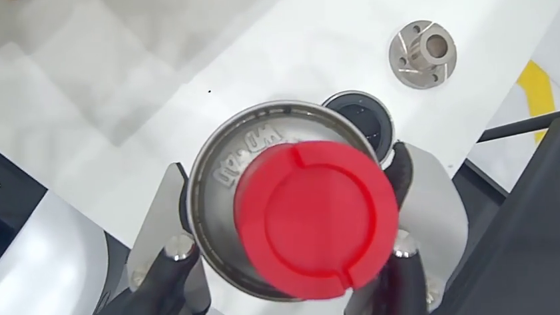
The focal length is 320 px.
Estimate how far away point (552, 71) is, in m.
0.981
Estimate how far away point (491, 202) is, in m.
0.905
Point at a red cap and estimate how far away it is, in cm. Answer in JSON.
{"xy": [315, 218], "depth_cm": 7.2}
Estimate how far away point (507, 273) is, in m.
0.500
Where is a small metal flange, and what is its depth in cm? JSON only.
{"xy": [422, 52], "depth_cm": 24.1}
